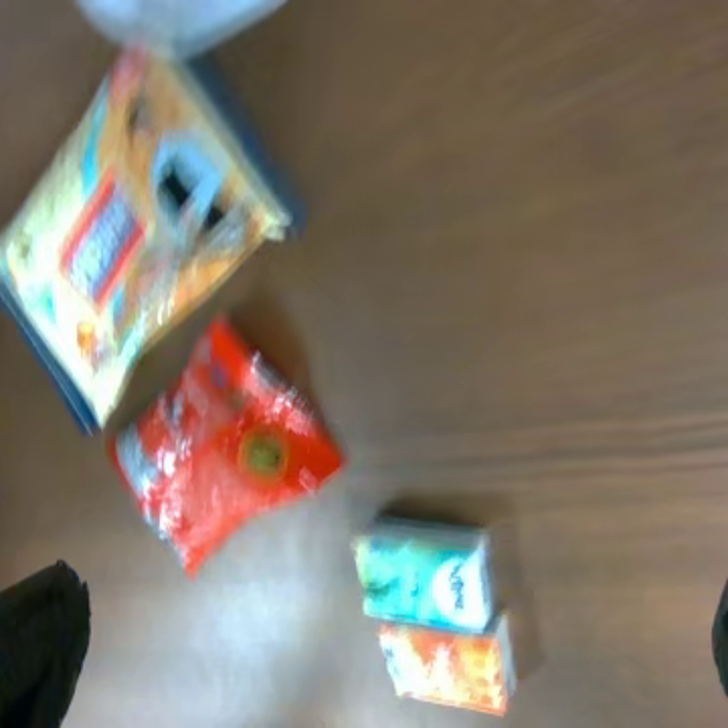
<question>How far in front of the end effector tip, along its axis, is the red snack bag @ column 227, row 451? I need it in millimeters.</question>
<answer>265</answer>
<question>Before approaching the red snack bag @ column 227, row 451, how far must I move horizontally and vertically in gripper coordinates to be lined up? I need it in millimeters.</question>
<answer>105 to the left; 142 down</answer>
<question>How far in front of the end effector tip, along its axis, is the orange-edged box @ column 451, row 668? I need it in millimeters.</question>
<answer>198</answer>
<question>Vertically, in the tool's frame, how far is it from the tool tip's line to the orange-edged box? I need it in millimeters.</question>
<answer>245 down</answer>
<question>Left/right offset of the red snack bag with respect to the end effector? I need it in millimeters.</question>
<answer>105 to the left</answer>
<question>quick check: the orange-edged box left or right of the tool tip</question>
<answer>right</answer>
